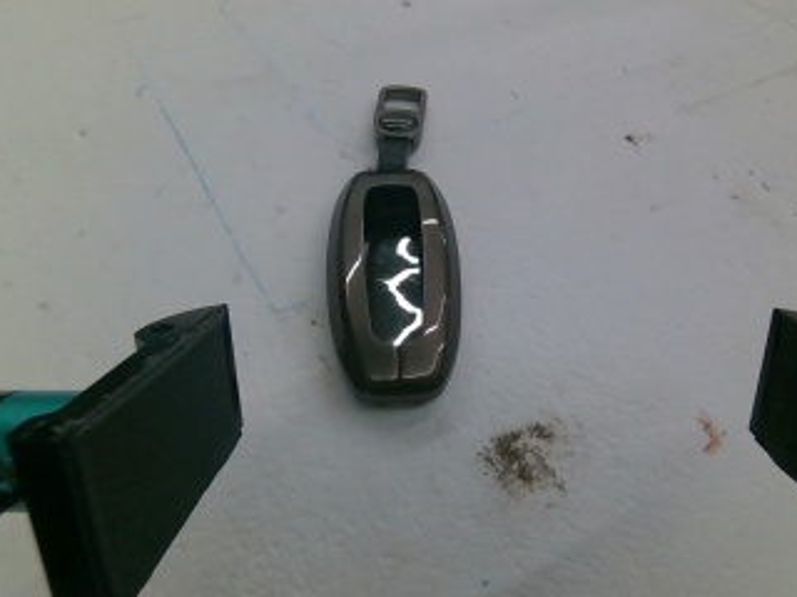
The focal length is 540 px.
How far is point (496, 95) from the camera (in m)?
0.255
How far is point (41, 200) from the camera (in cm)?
19.6
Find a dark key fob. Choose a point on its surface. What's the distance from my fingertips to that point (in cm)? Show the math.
Where the fingertips would meet: pixel (490, 329), depth ≈ 11.2 cm
Dark key fob: pixel (392, 252), depth ≈ 17.0 cm
Ahead = object depth − fingertip depth = 17.0 − 11.2 = 5.8 cm
Right of the fingertips ≈ -2.5 cm
Down from the fingertips ≈ -2.1 cm
Straight-line distance = √(ahead² + right² + down²) = √(5.8² + (-2.5)² + (-2.1)²) = 6.7 cm
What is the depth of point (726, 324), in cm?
18.0
